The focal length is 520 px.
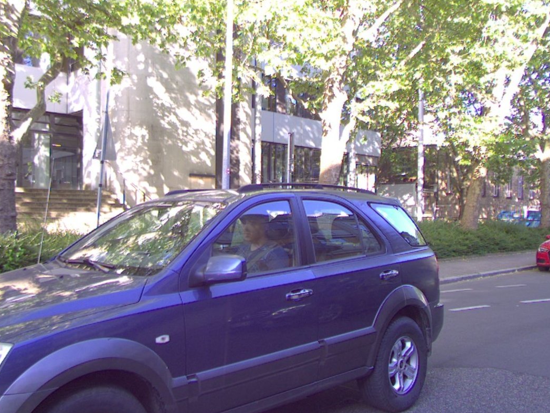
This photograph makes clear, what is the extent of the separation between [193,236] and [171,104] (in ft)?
56.3

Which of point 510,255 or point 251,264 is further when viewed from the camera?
point 510,255

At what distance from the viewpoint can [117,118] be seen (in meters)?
18.7

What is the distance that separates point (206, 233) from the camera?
3.05 metres

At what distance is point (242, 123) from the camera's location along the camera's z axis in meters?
22.1

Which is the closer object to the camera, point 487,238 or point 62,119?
point 487,238

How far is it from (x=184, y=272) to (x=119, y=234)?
1.17 m

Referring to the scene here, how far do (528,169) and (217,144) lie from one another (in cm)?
4142

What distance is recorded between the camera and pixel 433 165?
45200 millimetres

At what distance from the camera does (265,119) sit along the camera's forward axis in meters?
30.0

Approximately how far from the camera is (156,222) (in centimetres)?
337

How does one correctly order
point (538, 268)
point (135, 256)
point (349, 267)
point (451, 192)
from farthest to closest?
point (451, 192) > point (538, 268) > point (349, 267) > point (135, 256)

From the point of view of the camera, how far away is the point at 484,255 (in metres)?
19.4

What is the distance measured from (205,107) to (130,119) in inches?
129

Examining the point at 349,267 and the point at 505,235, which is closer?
the point at 349,267

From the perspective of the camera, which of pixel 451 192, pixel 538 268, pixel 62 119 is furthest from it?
pixel 451 192

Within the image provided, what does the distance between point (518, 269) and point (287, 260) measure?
14797 millimetres

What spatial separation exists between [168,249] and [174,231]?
129 millimetres

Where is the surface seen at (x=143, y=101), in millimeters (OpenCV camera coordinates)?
(-4837, -3704, 18702)

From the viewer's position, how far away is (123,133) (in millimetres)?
18570

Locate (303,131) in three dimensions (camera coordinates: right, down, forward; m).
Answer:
(1.64, -4.45, 32.40)

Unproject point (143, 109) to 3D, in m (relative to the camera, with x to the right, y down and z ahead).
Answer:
(-4.83, -3.41, 18.69)

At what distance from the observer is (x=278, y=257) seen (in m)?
3.66
